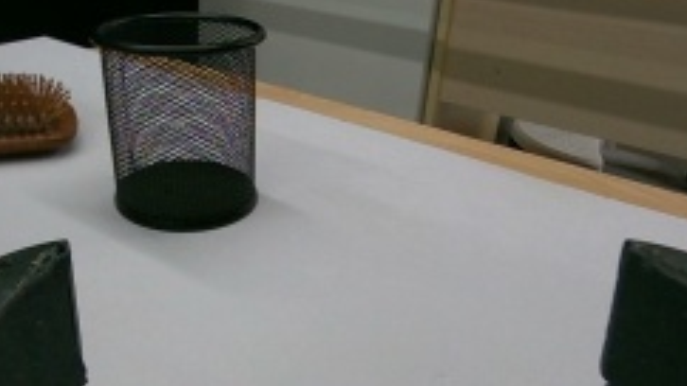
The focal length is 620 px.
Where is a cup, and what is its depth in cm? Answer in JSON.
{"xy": [177, 55], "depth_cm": 28.6}
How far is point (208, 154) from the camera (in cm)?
31.7
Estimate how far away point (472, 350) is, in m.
0.255
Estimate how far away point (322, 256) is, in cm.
31.6
